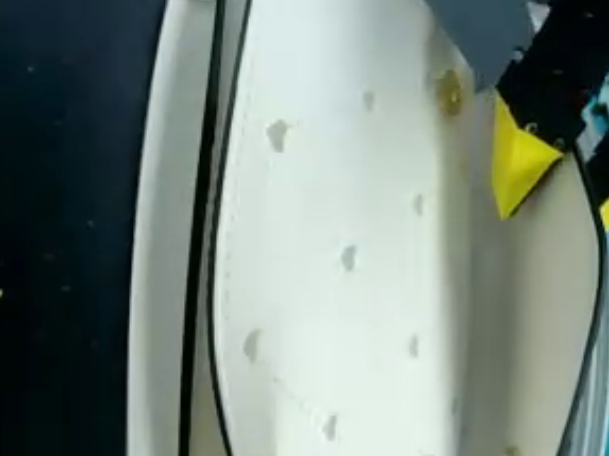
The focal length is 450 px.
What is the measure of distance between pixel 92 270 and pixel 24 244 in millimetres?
20

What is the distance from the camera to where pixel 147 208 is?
12.5 cm

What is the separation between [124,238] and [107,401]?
0.151 feet

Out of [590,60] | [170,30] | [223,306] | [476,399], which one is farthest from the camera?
[476,399]

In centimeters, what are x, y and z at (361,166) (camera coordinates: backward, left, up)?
(-13.1, -1.7, 1.8)

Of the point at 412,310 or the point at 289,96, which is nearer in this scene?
the point at 289,96

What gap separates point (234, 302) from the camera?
97 mm

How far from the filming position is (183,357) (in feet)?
0.387

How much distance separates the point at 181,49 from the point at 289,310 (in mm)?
94

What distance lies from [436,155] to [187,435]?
128 millimetres

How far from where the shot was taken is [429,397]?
0.154m

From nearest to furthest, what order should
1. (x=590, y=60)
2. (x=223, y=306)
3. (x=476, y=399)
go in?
1. (x=223, y=306)
2. (x=590, y=60)
3. (x=476, y=399)

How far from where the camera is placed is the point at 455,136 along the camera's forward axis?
0.174 metres

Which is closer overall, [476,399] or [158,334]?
[158,334]

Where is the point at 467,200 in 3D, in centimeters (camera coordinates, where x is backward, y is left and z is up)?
(-17.9, -6.8, 1.3)

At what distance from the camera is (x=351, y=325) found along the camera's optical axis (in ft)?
0.413

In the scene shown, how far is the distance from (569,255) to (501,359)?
51mm

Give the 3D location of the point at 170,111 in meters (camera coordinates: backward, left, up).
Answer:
(-0.135, 0.041, 0.038)

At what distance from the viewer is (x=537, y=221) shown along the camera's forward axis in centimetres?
15.2

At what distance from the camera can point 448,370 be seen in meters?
0.164

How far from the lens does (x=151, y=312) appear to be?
4.70 inches

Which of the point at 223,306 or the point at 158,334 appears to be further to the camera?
the point at 158,334

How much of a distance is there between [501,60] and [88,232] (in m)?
0.414
